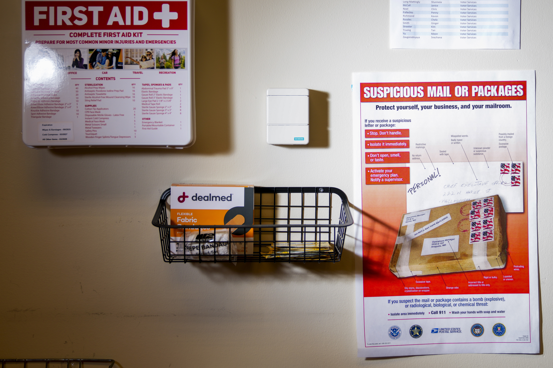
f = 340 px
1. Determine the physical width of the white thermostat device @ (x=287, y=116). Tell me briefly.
Probably around 6.3 centimeters.
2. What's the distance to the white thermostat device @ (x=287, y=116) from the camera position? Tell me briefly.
Roughly 51.4 centimeters from the viewpoint.
